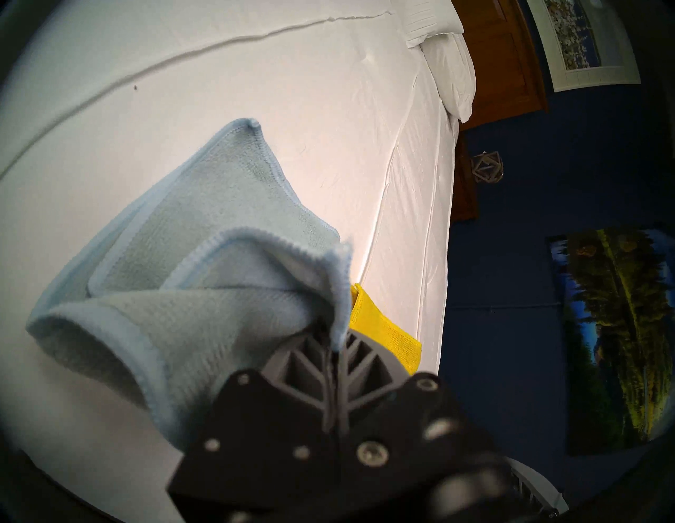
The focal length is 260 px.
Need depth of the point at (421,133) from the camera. 0.669 metres
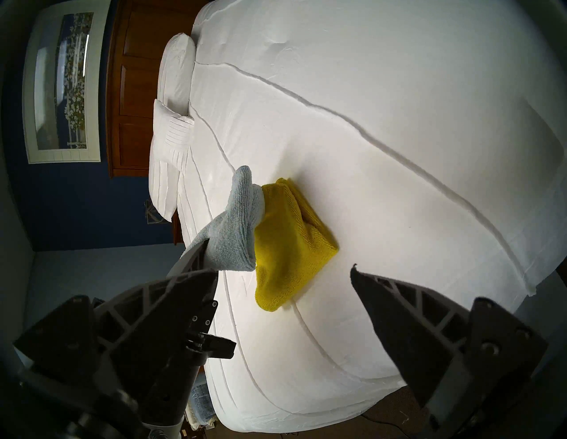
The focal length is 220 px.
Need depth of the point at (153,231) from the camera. 2.606 metres
